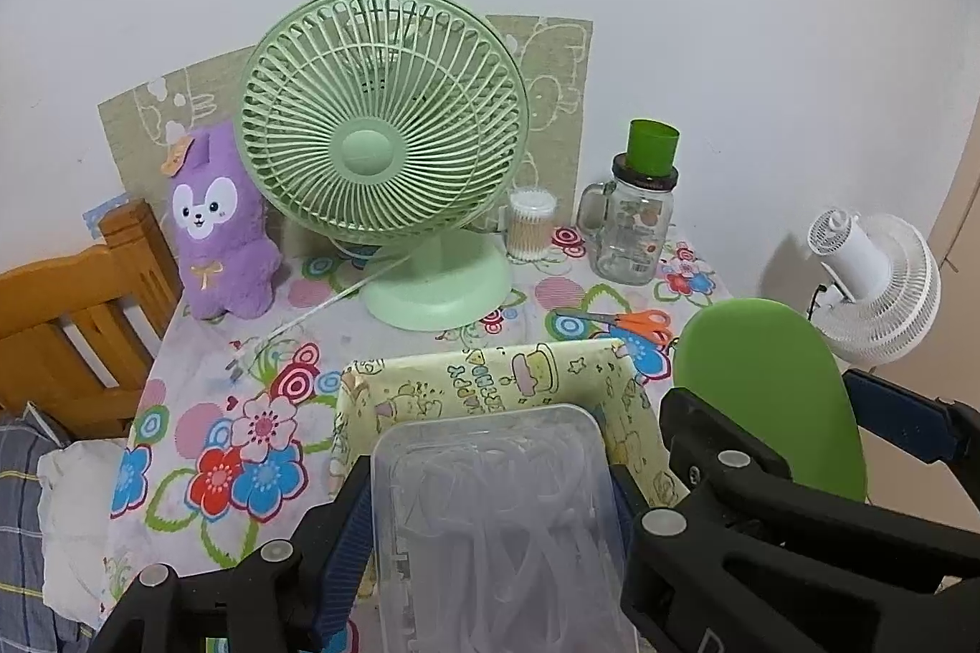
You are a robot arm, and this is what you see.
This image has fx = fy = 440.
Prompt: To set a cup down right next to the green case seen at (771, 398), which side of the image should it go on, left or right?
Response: right

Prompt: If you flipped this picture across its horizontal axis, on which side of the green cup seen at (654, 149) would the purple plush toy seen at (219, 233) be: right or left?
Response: left

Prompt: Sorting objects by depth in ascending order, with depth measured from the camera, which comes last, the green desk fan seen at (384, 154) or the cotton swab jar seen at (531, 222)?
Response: the cotton swab jar

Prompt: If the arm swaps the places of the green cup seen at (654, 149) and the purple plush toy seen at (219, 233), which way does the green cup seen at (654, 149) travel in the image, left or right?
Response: left

